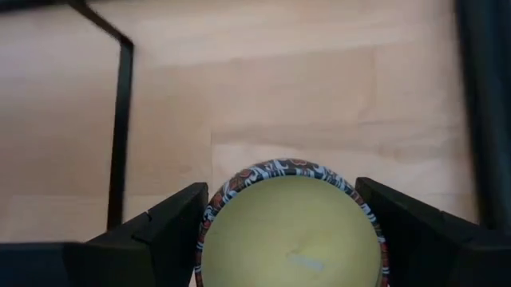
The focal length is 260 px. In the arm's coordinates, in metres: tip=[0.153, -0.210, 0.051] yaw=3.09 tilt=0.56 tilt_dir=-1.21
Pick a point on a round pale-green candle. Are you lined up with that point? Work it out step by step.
Round pale-green candle: pixel (289, 232)
Going straight down, the gripper lands at: (281, 188)
Gap right in the image ≈ 0.007 m
Gap up in the image ≈ -0.014 m
Image right, in the arm's axes = (cos(yaw), sin(yaw)) = (cos(3.09), sin(3.09)) = (-0.999, 0.052)
Image up, in the arm's axes = (-sin(yaw), cos(yaw)) = (-0.052, -0.999)
Move = gap right × image right + gap up × image up = 0.007 × (-0.999, 0.052) + (-0.014) × (-0.052, -0.999) = (-0.006, 0.014) m
Goal = tip + move = (0.153, -0.210) + (-0.006, 0.014) = (0.147, -0.196) m
Length of the move = √((-0.006)² + 0.014²) = 0.015 m
Lined up (within 0.02 m)? 0.015 < 0.02, so yes
